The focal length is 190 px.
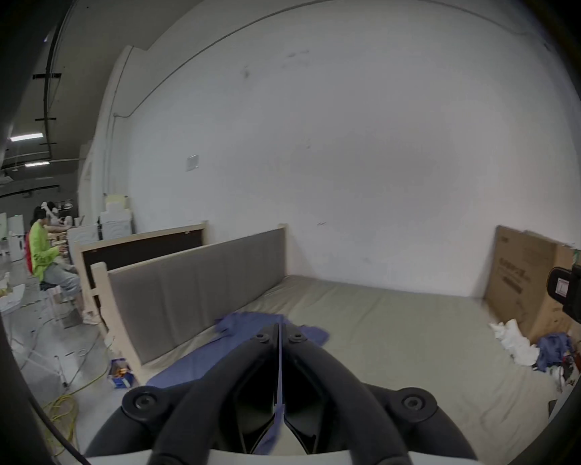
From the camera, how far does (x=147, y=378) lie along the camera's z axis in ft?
1.228

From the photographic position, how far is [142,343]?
1.429 feet

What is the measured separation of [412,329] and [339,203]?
2.823ft

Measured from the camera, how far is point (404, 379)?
0.425m

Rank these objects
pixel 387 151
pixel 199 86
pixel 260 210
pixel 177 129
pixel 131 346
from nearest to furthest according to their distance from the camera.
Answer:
pixel 131 346, pixel 387 151, pixel 260 210, pixel 199 86, pixel 177 129

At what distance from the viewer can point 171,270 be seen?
0.569m

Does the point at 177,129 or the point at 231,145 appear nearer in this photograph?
the point at 231,145

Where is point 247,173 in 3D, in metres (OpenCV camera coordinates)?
(-0.345, -0.491, 1.498)

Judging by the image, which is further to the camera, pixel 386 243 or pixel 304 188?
pixel 304 188

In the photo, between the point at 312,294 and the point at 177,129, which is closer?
the point at 312,294

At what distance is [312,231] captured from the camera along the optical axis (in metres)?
1.334

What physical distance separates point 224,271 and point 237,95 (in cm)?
160.2

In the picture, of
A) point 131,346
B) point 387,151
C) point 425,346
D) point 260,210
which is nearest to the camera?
point 131,346

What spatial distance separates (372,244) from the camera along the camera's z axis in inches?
45.82

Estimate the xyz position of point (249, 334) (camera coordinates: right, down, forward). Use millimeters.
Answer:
(-163, 410, 686)

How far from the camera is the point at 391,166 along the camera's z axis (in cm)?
104.3

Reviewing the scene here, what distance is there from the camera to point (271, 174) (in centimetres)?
140.7

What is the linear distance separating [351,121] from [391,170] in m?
0.418

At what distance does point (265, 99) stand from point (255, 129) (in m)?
0.285

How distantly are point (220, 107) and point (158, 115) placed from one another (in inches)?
58.88

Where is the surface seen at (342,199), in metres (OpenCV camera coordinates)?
(0.339, -0.220, 1.214)

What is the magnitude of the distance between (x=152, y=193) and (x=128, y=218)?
999 millimetres

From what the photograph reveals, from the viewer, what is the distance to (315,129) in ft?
3.988
